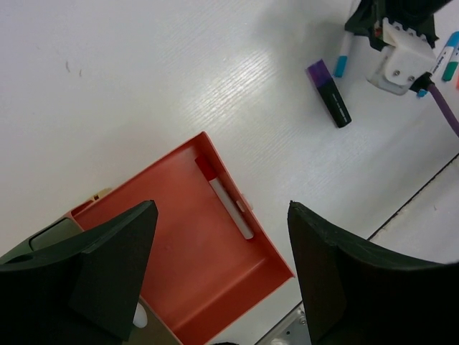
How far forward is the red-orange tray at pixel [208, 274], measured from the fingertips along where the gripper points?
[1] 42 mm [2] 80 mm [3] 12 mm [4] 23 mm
[1]
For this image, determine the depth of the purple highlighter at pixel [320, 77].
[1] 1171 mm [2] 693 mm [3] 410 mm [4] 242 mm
[3]
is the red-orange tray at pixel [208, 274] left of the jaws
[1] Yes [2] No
[1]
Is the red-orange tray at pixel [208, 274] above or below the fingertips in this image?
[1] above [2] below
[2]
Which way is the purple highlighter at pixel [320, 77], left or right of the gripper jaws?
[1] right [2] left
[1]
